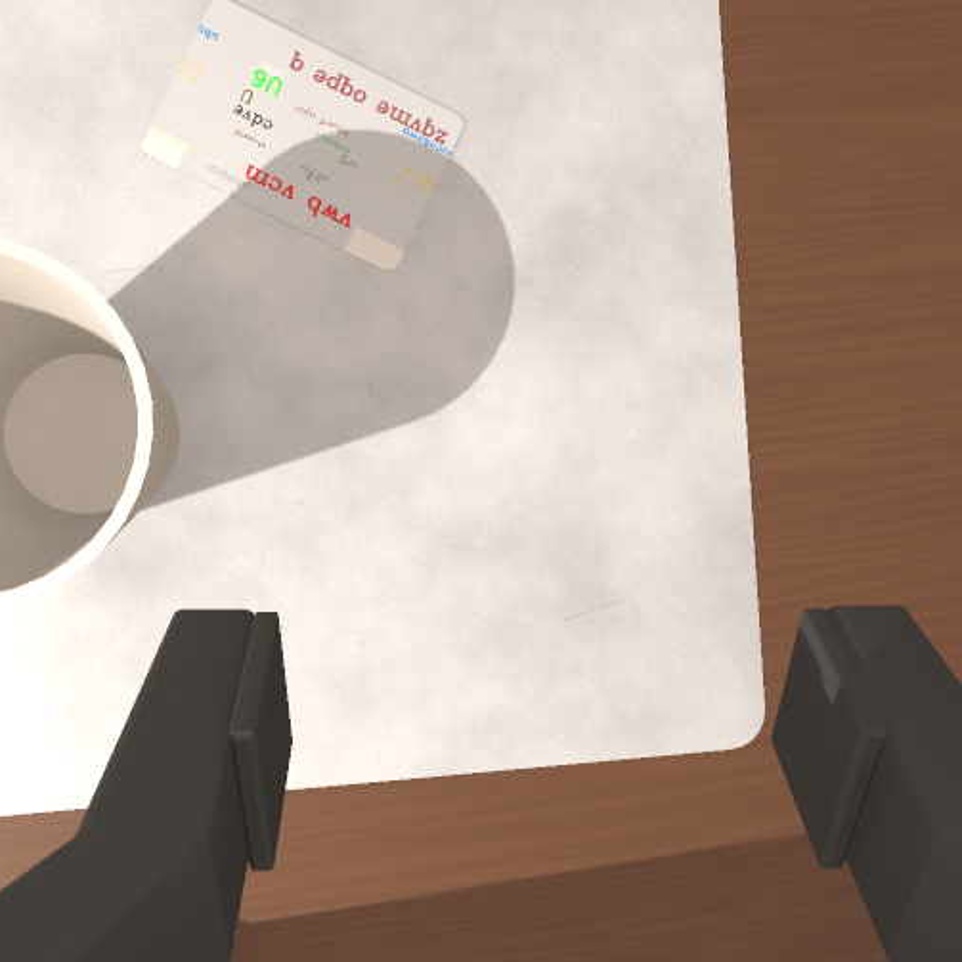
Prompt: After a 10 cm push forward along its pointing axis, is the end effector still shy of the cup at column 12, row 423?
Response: Yep.

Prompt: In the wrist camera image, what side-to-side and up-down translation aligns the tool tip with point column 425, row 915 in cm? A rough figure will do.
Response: 1 left and 22 down

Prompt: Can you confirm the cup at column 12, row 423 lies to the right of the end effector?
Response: Nope.

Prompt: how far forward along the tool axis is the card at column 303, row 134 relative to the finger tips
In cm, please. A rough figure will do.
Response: 24

